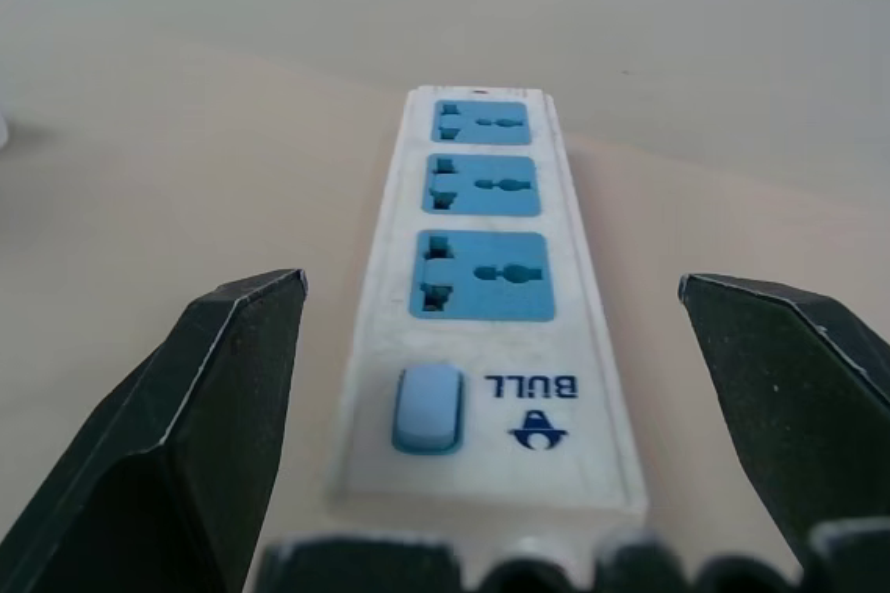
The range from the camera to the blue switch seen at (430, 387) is 13 centimeters.
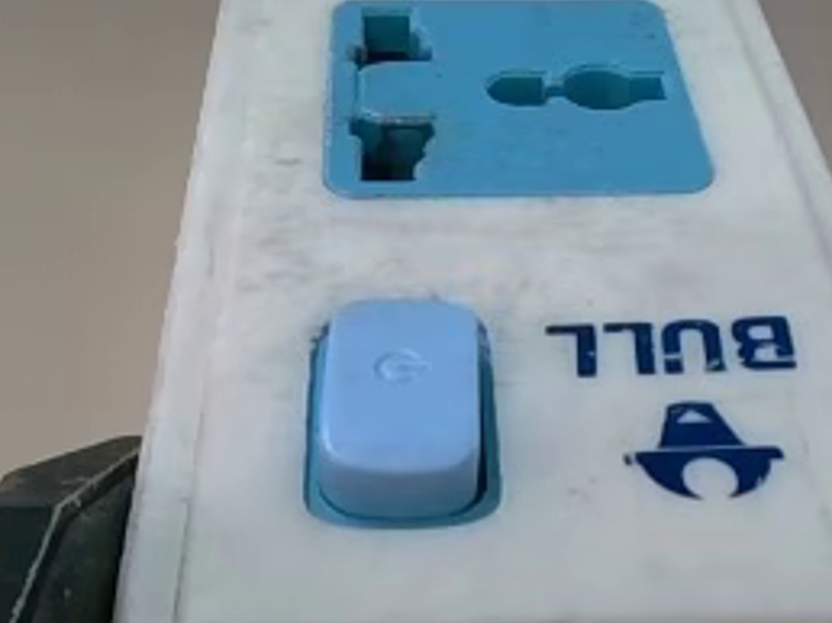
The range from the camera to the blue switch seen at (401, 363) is 8 centimeters.
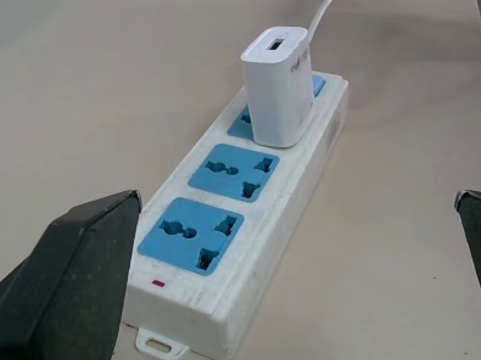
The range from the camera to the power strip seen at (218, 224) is 20 centimeters.
